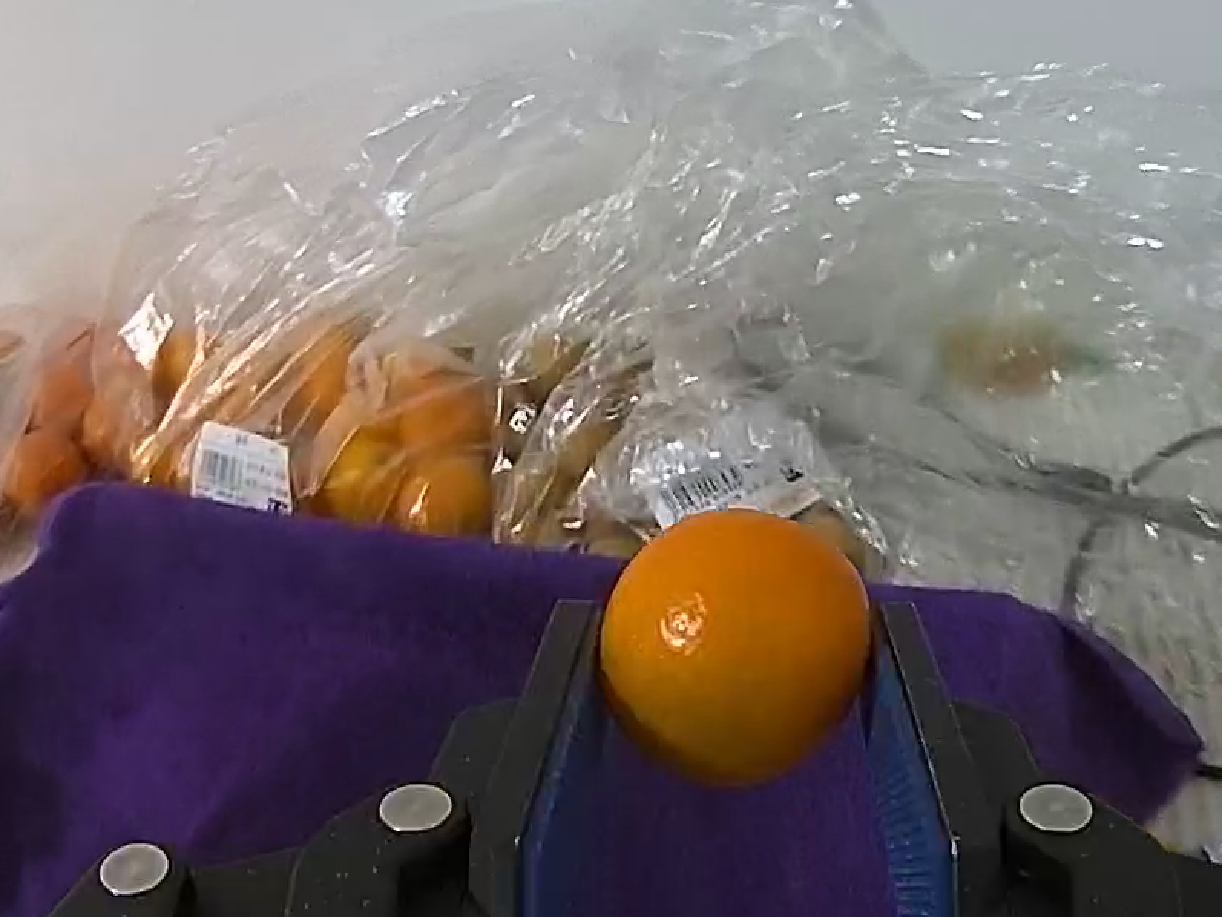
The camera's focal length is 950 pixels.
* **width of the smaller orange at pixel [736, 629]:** 3.0 centimeters
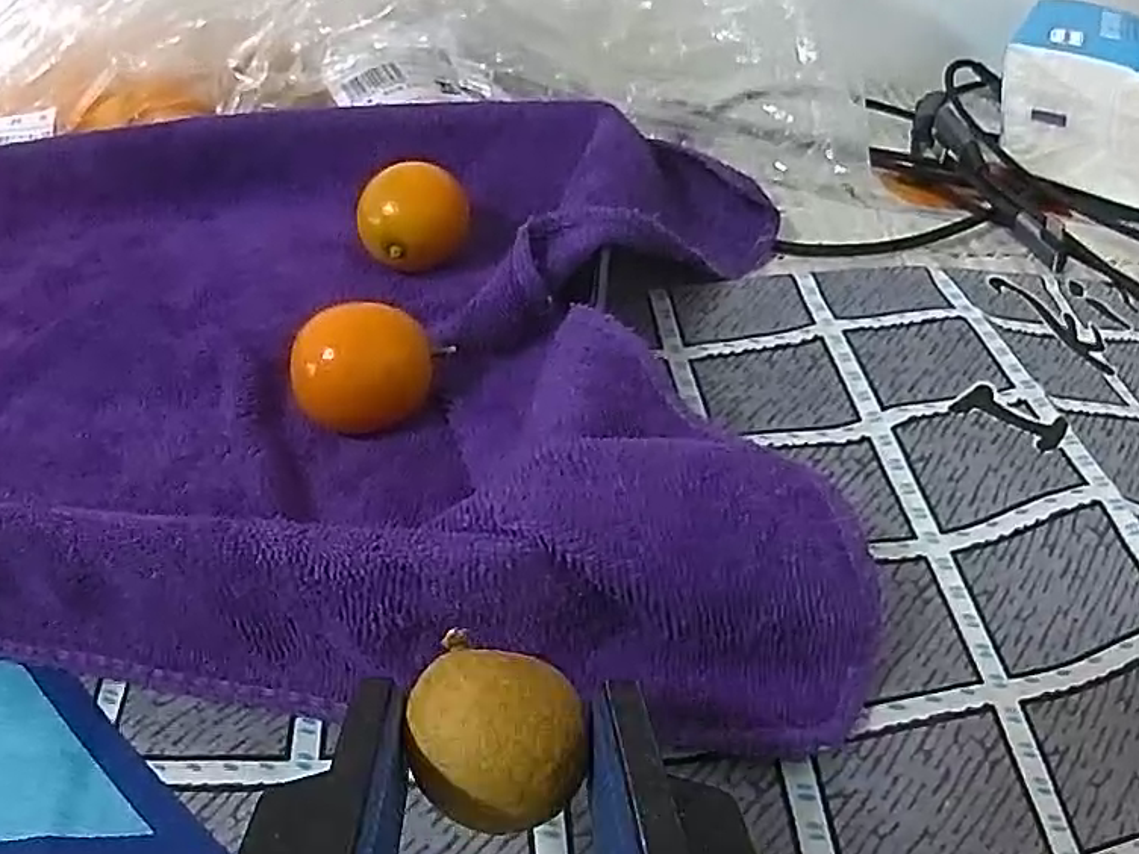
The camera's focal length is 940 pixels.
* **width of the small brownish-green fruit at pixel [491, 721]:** 2.3 centimeters
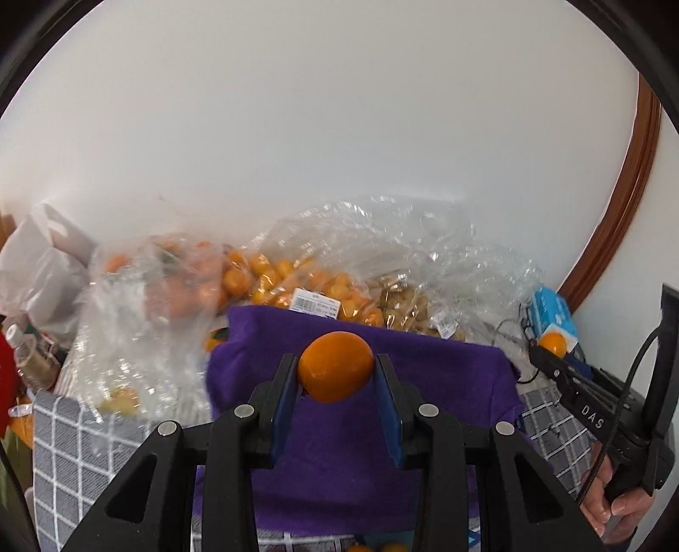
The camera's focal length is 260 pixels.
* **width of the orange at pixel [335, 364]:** 3.3 centimeters
